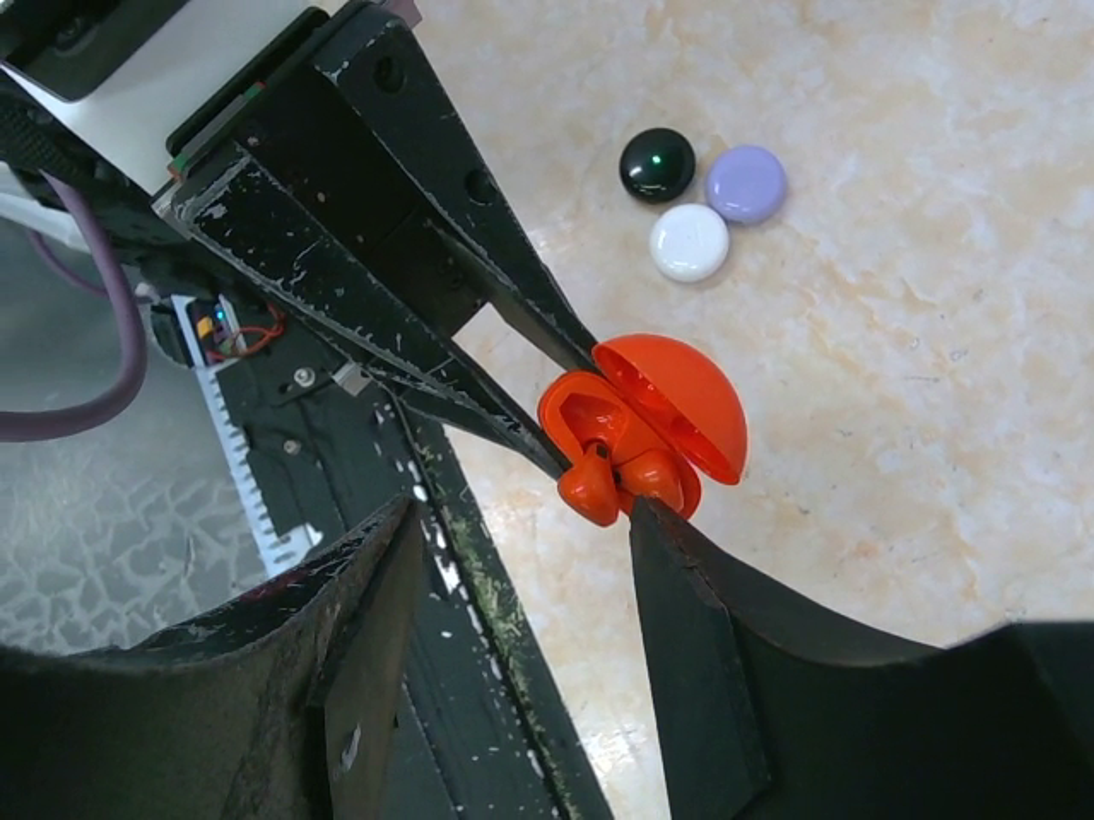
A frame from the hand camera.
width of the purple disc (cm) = 4.9
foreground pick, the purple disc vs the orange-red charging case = orange-red charging case
